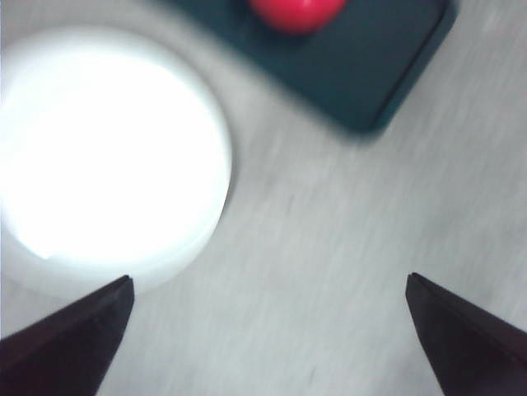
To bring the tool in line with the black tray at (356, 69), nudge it right.
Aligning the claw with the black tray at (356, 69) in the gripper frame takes 7.2 centimetres right and 5.8 centimetres up.
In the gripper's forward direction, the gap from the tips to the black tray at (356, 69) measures 22.7 centimetres.
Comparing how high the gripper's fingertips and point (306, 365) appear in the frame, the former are higher.
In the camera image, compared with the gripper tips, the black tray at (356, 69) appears higher.
